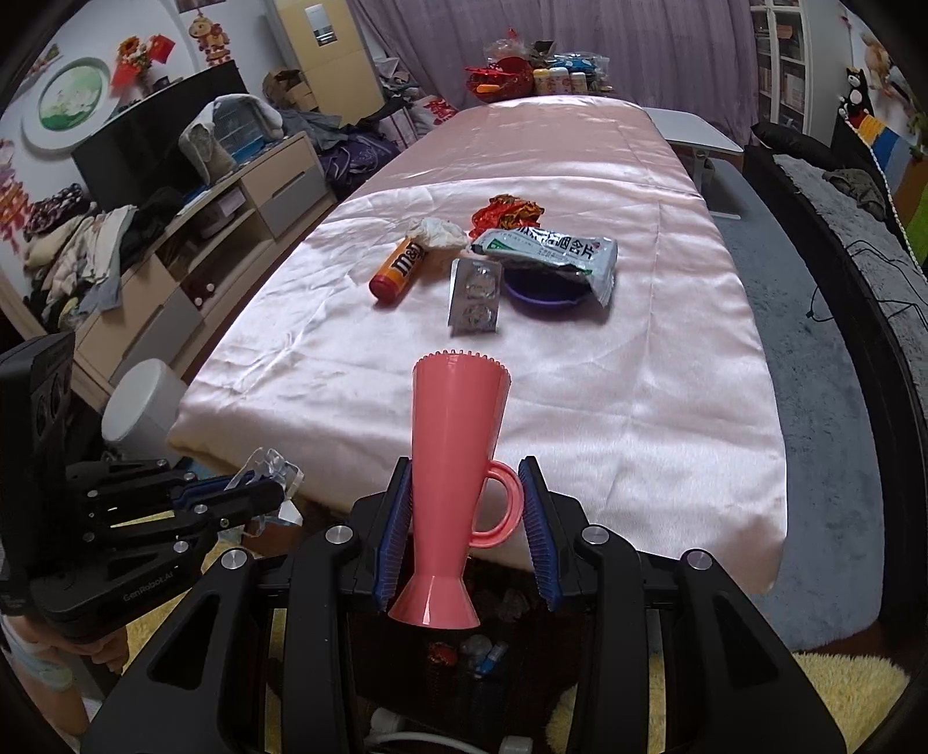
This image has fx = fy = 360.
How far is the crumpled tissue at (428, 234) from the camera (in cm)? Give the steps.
True size ≈ 5.1 cm
Edge pixels: (406, 235), (466, 233)
Apparent size = sqrt((466 - 406)^2 + (235 - 233)^2) = 60 px
Depth = focal length * true size / apparent size = 360 * 5.1 / 60 = 30.6 cm
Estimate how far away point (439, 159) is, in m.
0.539
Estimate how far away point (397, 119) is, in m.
1.721
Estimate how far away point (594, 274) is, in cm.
22.6
